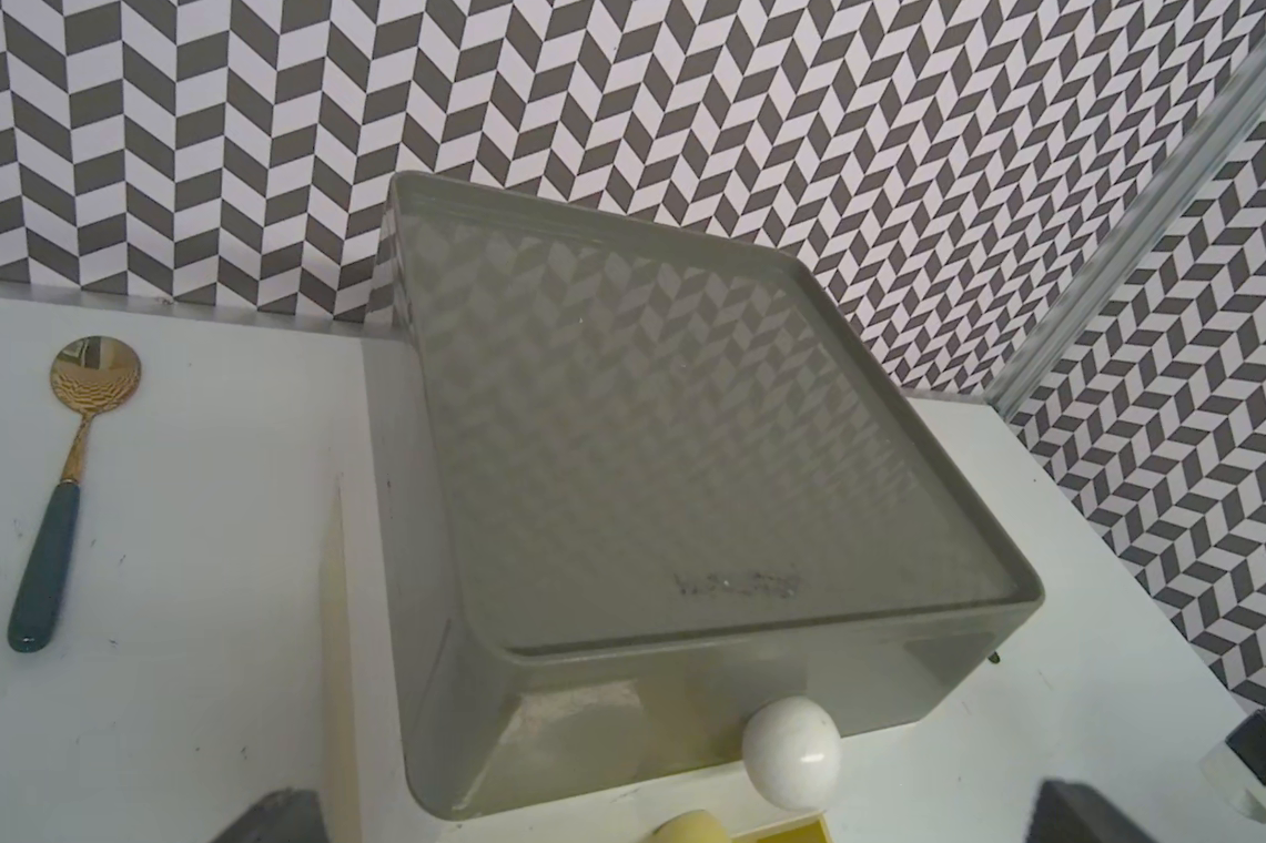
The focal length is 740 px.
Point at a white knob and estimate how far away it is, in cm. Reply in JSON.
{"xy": [789, 737], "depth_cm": 21.1}
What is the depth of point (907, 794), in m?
0.447
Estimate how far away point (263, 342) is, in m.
0.507
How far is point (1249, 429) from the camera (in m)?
0.731
